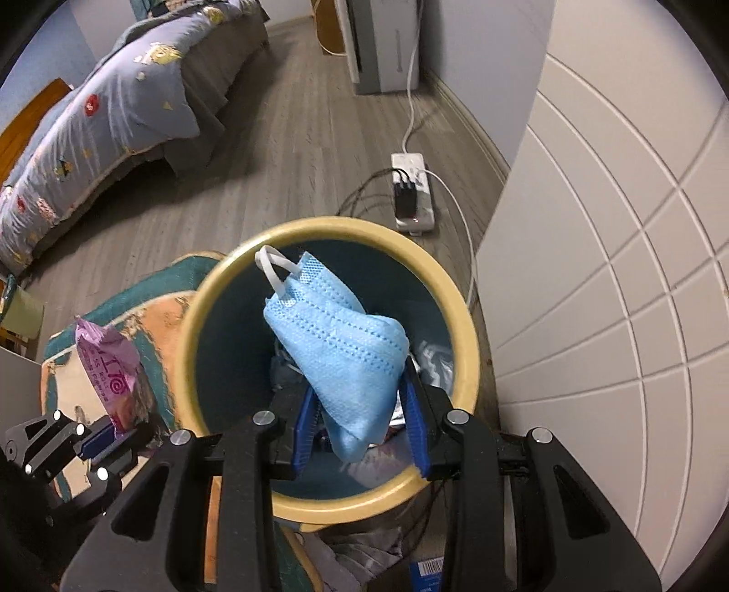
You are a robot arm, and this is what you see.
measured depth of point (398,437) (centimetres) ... 33.5
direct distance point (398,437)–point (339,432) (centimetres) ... 27.6
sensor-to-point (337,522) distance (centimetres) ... 15.2
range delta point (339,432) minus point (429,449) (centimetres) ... 3.1
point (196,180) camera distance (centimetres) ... 73.2
